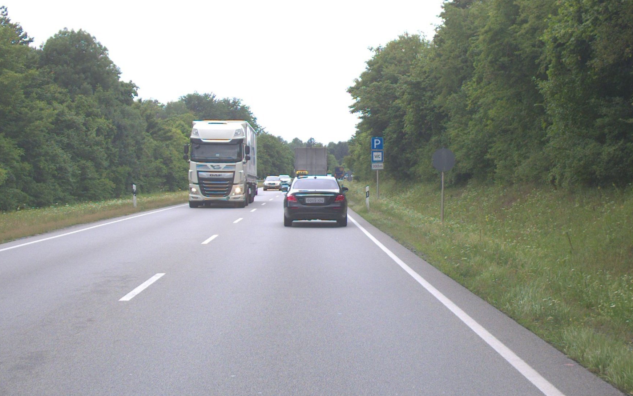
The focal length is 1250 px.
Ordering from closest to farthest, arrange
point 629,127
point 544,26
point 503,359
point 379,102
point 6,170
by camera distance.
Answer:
point 503,359
point 629,127
point 544,26
point 6,170
point 379,102

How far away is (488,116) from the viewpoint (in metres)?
48.2

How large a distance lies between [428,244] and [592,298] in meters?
11.4

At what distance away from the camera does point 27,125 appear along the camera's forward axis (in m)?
73.0

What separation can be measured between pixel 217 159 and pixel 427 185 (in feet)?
61.3

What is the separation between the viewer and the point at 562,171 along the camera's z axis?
36151 mm

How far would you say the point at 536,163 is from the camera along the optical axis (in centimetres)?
3658

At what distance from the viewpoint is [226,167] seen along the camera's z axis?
57447mm

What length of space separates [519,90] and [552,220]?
10885mm

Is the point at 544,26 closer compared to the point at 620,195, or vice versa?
the point at 620,195

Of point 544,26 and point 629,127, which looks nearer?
point 629,127

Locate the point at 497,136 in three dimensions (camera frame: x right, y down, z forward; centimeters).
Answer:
(694, -236, 4778)

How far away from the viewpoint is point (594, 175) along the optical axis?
3137cm

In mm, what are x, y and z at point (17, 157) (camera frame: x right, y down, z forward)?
(-16107, -2184, 67051)

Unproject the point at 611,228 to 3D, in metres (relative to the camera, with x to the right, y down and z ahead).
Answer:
(5.89, 0.61, 24.83)

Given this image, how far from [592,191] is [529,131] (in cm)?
989

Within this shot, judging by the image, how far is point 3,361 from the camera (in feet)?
33.3

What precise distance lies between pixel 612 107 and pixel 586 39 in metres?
2.61

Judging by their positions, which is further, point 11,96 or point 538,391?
point 11,96

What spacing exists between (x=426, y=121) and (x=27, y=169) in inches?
870

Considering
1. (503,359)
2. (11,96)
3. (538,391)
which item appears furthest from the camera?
(11,96)

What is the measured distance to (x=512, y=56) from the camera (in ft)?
123

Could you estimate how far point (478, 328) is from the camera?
40.2 ft
